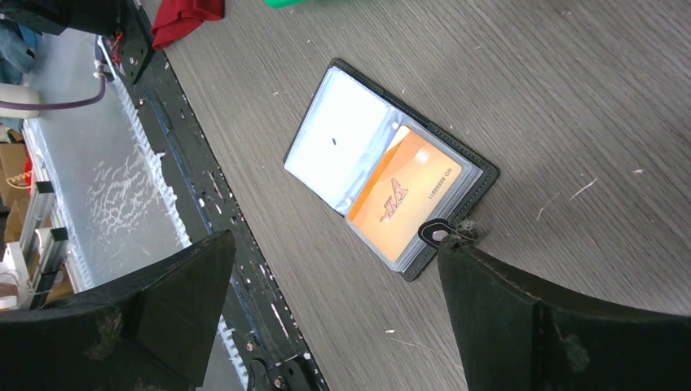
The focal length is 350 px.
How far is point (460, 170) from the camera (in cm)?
22.2
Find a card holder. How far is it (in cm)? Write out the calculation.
Pixel: (363, 117)
Edge pixels: (345, 217), (418, 113)
Apparent span = √((418 − 345)² + (217 − 113)²) = 127 px
True span ≈ 9.6 cm
Distance = focal length × true span ÷ apparent span = 350 × 9.6 ÷ 127 = 26.5 cm
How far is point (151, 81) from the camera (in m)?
0.461
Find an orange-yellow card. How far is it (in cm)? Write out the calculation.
Pixel: (415, 173)
Edge pixels: (367, 236), (433, 146)
Apparent span = √((433 − 367)² + (236 − 146)²) = 112 px
True span ≈ 8.3 cm
Distance = focal length × true span ÷ apparent span = 350 × 8.3 ÷ 112 = 25.9 cm
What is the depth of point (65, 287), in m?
0.823
